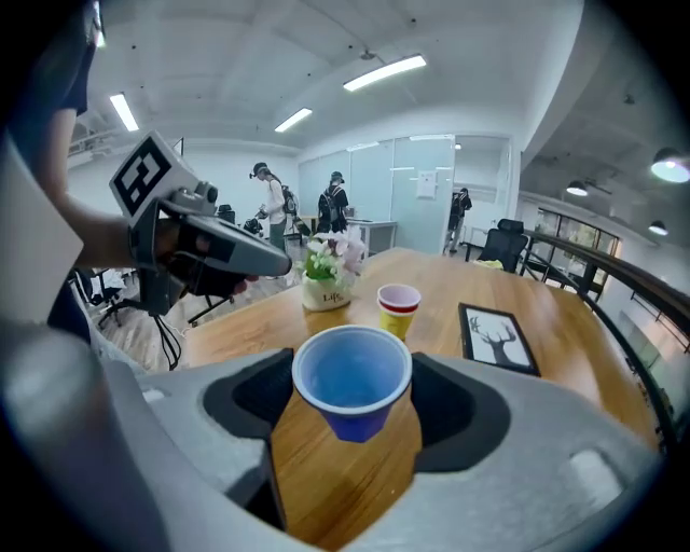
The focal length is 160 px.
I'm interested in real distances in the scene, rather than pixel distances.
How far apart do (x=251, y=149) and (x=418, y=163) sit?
14.008 feet

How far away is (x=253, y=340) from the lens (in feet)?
0.90

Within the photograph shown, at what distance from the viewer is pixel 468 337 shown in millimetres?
265

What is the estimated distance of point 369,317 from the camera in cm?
35.3

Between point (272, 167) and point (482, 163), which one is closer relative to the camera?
point (482, 163)

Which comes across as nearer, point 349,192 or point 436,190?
point 436,190

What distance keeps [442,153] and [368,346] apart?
3324 mm

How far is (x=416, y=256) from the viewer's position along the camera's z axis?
78.8 centimetres

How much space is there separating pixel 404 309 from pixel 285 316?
10.17 inches

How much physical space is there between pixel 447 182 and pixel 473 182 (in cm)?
210.5

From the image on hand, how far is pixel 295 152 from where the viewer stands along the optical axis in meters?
4.29

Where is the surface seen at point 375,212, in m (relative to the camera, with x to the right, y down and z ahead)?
(0.581, -1.238, 3.324)

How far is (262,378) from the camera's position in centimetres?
6.0

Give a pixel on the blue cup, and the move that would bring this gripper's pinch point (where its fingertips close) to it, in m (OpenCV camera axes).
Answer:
[354, 376], offset (0.011, 0.026, 0.002)

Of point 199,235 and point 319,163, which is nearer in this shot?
point 199,235

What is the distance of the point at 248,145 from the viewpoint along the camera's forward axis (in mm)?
3260

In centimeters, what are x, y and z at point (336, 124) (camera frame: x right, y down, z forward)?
(-28.6, -362.5, 321.0)

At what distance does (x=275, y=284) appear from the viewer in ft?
7.02
